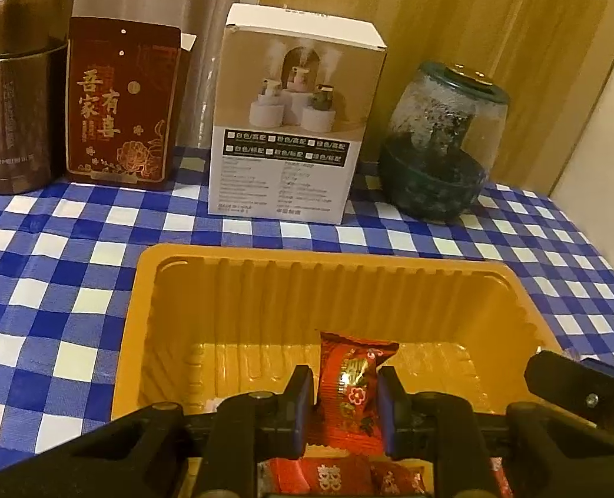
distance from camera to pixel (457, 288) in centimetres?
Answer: 31.6 cm
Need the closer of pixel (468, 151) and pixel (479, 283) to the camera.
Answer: pixel (479, 283)
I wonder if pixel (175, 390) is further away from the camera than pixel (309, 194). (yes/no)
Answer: no
